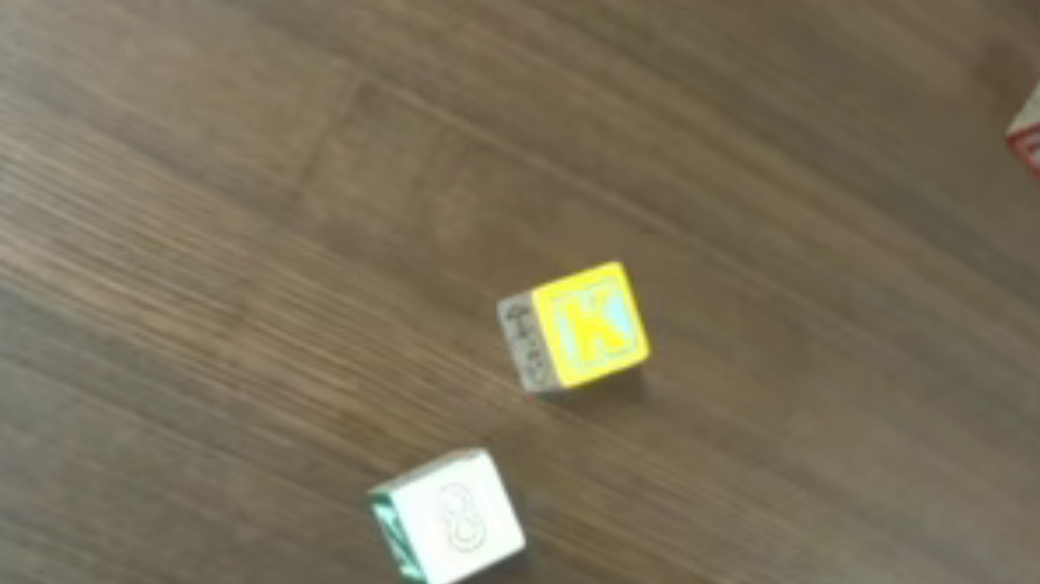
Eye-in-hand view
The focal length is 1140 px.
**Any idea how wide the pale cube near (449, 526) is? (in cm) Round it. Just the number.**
3

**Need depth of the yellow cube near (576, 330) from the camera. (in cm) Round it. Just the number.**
32

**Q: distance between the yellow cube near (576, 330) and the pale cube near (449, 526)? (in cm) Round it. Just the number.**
7

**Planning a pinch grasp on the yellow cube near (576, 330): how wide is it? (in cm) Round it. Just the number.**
4

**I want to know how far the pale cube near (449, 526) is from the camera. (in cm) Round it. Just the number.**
31

